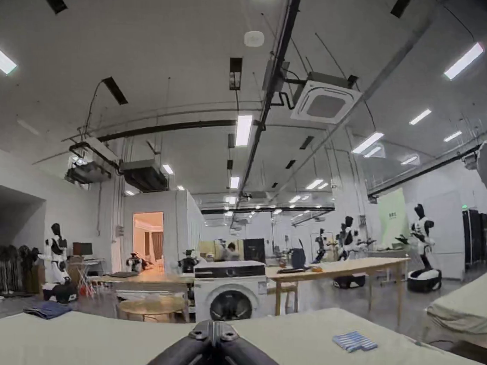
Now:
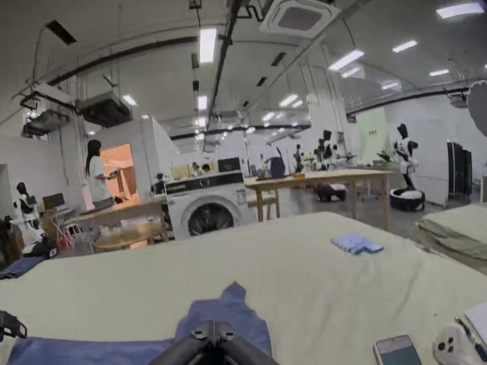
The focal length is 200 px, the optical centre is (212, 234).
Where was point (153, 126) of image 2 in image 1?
[186, 198]
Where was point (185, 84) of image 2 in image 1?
[220, 162]
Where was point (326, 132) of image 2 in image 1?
[348, 218]
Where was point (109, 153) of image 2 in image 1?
[142, 217]
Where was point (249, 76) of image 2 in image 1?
[279, 158]
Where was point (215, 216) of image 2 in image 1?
[235, 302]
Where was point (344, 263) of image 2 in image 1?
[340, 360]
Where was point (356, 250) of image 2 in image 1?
[352, 349]
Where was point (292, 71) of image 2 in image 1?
[318, 155]
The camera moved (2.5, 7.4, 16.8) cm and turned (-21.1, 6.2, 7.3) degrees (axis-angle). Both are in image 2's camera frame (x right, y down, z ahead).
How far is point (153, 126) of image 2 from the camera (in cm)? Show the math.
Same point in image 1: (186, 198)
Lens distortion: too large to triangulate
Depth: about 561.5 cm
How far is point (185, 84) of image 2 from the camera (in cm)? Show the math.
Same point in image 1: (220, 162)
Lens distortion: too large to triangulate
Depth: about 691.1 cm
